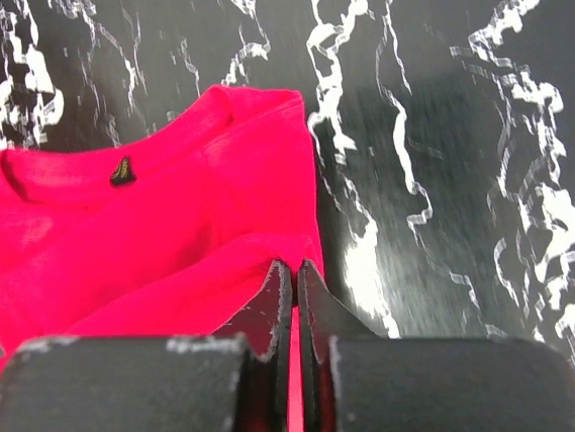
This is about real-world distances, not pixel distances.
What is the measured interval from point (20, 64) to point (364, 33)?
0.759 ft

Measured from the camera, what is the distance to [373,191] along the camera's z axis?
0.253 metres

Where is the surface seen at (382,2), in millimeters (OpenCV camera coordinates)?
(61, -137, 252)

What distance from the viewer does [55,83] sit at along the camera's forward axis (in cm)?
27.0

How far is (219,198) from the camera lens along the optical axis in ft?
0.795

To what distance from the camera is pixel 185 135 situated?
25.1 centimetres

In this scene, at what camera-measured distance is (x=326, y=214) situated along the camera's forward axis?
0.839 ft

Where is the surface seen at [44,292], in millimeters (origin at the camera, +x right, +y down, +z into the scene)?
(-153, 49, 253)

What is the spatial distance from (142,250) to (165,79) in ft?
0.371

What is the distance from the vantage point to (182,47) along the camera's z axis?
262 millimetres

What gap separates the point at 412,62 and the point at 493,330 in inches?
7.08

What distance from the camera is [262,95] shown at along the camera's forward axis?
0.814 feet

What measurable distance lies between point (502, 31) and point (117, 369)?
0.292 metres

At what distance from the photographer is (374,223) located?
0.254 m

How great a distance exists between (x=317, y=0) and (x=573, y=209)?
8.34 inches

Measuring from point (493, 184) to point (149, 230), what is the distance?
0.719 ft

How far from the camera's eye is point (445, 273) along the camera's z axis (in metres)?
0.250

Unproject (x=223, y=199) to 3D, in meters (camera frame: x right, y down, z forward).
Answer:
(-0.038, -0.010, 0.242)
